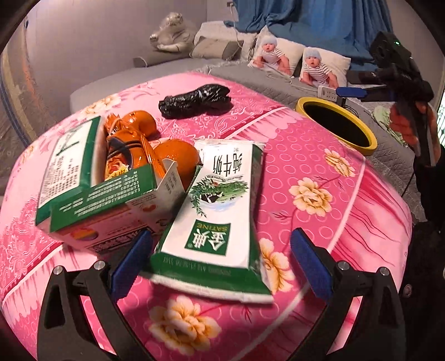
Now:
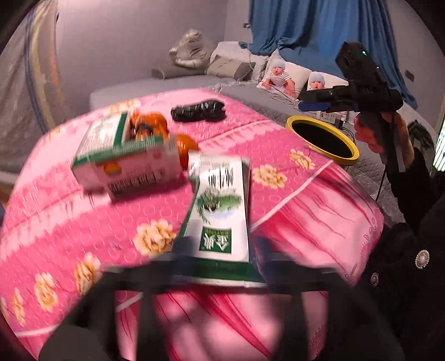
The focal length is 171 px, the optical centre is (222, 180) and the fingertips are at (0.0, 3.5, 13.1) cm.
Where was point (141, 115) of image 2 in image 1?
[117, 120]
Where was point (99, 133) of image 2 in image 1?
[62, 159]
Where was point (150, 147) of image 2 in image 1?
[134, 198]
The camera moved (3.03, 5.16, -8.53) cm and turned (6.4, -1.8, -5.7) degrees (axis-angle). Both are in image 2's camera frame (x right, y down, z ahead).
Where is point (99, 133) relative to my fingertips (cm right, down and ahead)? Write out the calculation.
Same point in image 1: (62, 159)
Lens distortion: too large to triangulate
Depth ≈ 21.8 cm
Right of the camera ≈ -20.2 cm
Down from the camera ≈ -7.8 cm
From the fingertips = (right, down, depth) - fingertips = (-20.2, -7.8, 21.8) - (0.0, 3.5, 13.1) = (-20.2, -11.3, 8.7) cm
Between the fingers? no
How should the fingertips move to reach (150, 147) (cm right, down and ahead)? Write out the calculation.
Same point in image 1: (134, 198)
Lens distortion: large, but it mostly cancels out here
Without the rotation = (134, 198) rotated by (-6.4, 1.8, 5.7) degrees = (137, 209)
Shift in y = 209 - 147 = 62 px
Pixels from centre = 209 - 180 = 29 px
Depth = (focal length * move down - pixels from centre * move ahead) / shift = (171 * 5.16 - 29 * (-8.53)) / 62 = (882.36 - (-247.37)) / 62 = 1129.73 / 62 = 18.2 cm
Right of the camera ≈ -8.3 cm
Down from the camera ≈ -3.8 cm
From the fingertips = (right, down, depth) - fingertips = (-8.3, -3.8, 18.2) - (0.0, 3.5, 13.1) = (-8.3, -7.3, 5.1) cm
Between the fingers? no
